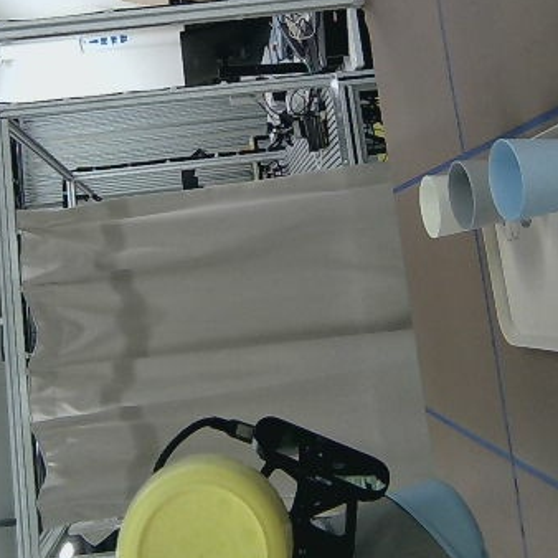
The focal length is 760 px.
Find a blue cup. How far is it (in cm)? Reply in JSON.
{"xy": [537, 175], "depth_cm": 66.1}
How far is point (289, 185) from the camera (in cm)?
202.0
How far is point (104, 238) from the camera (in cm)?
200.3
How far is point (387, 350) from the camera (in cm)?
193.8
